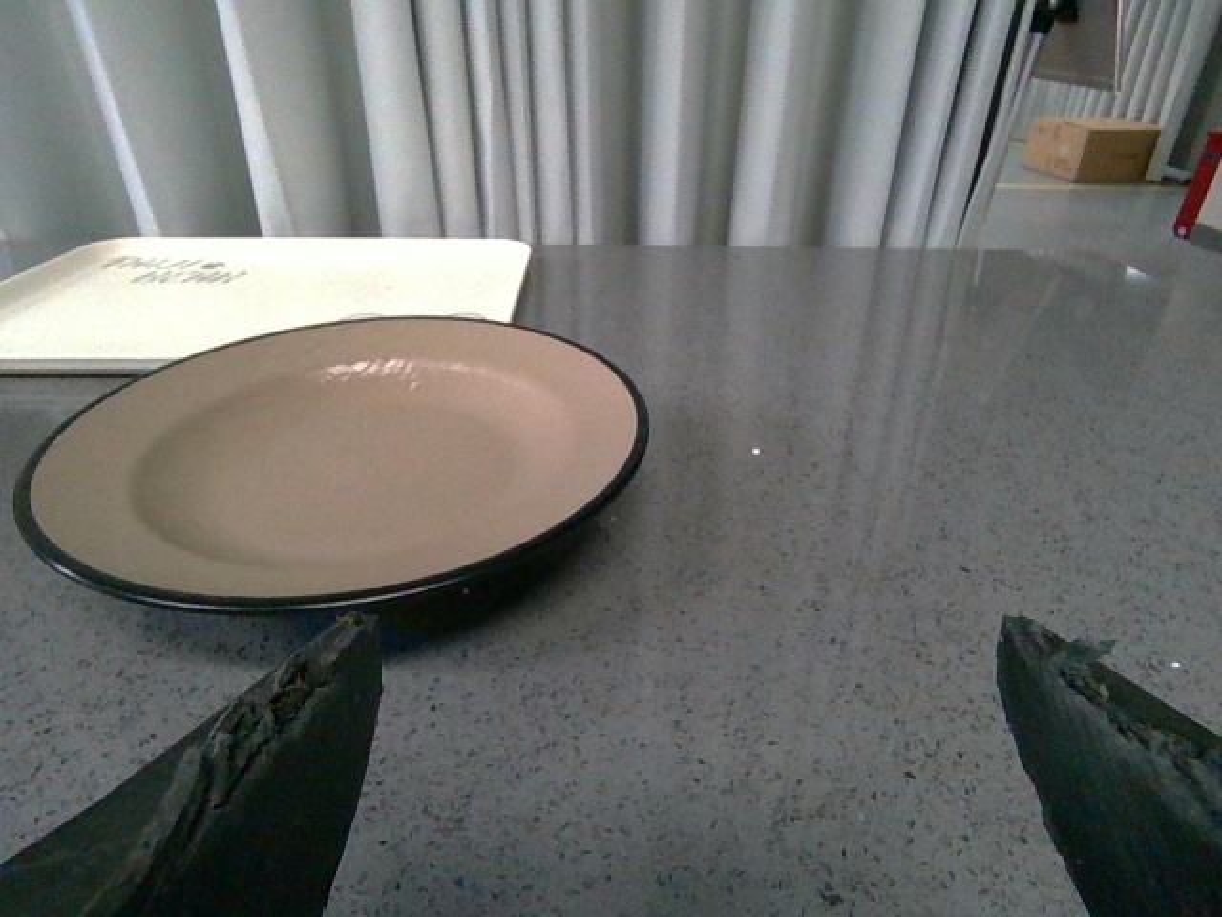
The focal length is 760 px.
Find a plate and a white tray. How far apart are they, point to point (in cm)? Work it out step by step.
Plate: pixel (346, 467), depth ≈ 32.0 cm
White tray: pixel (121, 304), depth ≈ 55.7 cm
Offset in the image plane ≈ 27.9 cm
Depth offset = 55.7 - 32.0 = 23.7 cm
Straight-line distance = √(offset in the image plane² + depth offset²) = √(27.9² + 23.7²) = 36.6 cm
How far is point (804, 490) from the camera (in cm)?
34.7
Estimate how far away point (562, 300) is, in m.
0.580
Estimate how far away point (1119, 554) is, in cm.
30.7
